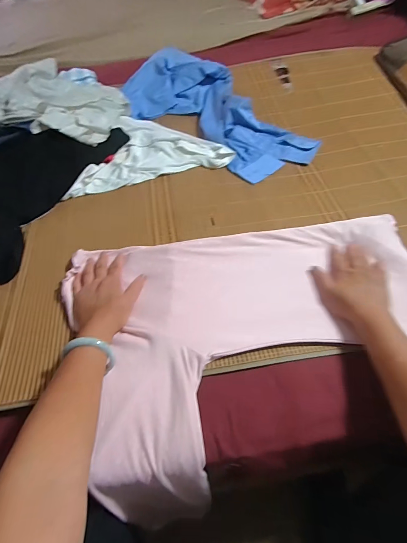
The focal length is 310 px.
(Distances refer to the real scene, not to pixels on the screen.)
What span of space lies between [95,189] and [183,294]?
383 mm

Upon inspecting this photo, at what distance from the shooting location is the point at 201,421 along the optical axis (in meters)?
0.421

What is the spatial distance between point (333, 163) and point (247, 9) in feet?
3.597

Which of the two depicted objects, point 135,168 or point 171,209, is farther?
point 135,168

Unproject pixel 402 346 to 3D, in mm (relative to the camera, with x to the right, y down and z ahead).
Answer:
(264, 100, 422)

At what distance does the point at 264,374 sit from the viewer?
0.456 m

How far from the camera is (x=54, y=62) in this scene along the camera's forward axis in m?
1.005

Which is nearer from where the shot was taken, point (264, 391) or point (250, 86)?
point (264, 391)

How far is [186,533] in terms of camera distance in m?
0.688

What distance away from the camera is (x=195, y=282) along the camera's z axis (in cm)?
53.1

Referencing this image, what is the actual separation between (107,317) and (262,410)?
0.869 ft

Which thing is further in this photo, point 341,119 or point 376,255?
point 341,119

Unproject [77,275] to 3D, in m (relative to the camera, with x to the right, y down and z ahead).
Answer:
(-0.233, 0.008, 0.559)

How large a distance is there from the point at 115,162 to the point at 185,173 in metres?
0.177

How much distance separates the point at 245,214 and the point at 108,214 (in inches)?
11.76

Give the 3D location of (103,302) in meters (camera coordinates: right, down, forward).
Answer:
(-0.163, 0.051, 0.497)

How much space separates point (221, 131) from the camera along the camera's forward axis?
32.11 inches

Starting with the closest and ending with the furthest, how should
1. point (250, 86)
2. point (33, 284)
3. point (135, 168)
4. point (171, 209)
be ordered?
point (33, 284) → point (171, 209) → point (135, 168) → point (250, 86)

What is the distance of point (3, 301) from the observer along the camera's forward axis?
53.6 cm

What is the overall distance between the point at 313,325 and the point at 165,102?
80.2 centimetres

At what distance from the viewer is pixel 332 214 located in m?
0.667

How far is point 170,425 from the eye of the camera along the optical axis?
41.4 cm

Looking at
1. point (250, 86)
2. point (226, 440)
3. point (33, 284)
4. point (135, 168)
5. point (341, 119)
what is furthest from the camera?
point (250, 86)
